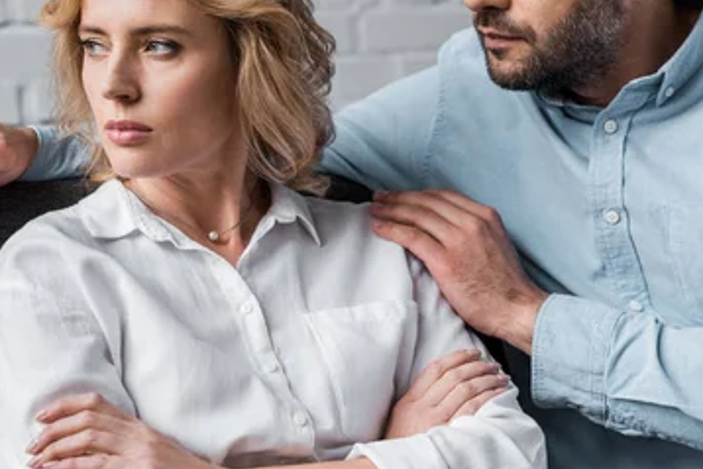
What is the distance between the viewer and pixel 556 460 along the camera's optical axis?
5.77 ft

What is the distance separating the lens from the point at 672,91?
172 centimetres

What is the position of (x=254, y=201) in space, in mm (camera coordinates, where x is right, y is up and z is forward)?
(-104, 36, 1629)

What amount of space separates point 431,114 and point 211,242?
1.31 ft

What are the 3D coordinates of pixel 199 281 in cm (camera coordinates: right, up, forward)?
(-15, -5, 149)

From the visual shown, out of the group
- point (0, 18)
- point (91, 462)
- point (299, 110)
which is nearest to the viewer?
point (91, 462)

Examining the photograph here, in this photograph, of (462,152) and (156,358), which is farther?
(462,152)

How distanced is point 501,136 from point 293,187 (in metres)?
0.28

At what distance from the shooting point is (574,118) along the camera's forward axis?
1.77 meters

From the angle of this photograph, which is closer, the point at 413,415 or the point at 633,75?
the point at 413,415

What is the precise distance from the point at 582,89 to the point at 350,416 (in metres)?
0.52

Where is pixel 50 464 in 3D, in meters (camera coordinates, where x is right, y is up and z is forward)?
(-0.26, -0.19, 1.29)

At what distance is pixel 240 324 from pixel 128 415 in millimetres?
169

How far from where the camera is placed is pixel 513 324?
1.61 m

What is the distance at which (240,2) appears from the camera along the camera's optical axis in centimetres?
150

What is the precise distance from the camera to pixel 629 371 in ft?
5.14

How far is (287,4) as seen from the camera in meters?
1.60

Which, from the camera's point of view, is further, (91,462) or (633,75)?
(633,75)

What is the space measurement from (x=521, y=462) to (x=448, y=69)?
60cm

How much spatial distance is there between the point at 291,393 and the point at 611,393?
35cm

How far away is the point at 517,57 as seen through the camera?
1718 millimetres

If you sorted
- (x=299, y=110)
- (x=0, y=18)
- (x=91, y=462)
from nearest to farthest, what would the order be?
(x=91, y=462) → (x=299, y=110) → (x=0, y=18)

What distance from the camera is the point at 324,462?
1416 millimetres
